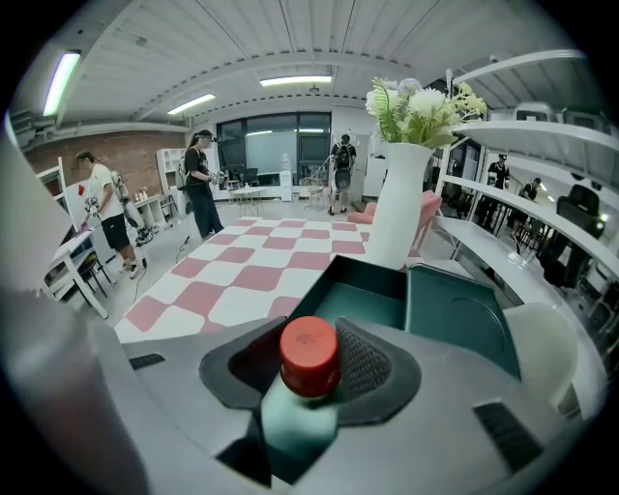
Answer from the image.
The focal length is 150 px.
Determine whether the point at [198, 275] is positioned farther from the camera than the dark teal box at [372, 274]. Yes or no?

yes

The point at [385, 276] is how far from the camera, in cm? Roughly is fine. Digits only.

21

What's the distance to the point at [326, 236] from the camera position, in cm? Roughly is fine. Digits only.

42

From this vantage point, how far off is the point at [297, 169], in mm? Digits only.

4237

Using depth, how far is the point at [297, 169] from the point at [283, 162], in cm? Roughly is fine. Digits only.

55

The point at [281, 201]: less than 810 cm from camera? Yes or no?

yes

